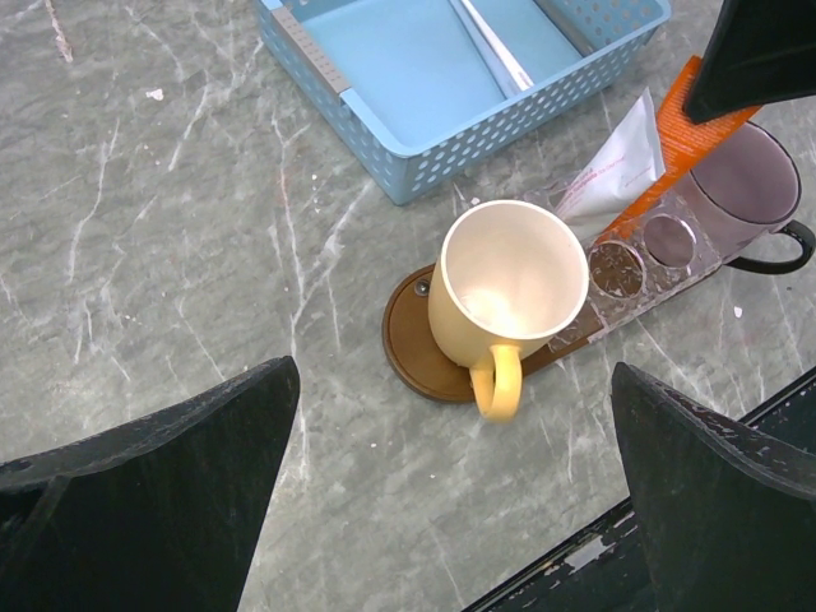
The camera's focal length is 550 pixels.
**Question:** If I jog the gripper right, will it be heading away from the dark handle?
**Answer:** no

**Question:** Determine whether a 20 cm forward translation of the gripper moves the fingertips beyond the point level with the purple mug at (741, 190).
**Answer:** no

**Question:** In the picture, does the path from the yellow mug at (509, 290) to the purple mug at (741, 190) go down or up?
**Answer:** up

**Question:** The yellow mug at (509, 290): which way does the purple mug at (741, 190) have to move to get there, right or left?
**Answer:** left

